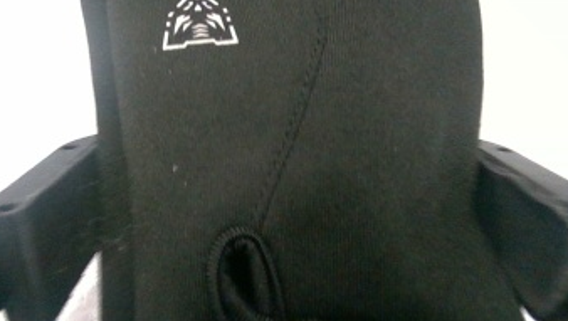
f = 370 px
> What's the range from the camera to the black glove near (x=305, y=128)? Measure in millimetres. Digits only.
80
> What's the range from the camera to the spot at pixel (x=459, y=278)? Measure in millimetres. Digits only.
83
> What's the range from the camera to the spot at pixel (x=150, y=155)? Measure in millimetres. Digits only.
78
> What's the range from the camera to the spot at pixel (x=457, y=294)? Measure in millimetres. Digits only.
82
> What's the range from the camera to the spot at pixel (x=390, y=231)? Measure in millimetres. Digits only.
81
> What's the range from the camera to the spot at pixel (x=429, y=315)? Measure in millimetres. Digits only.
80
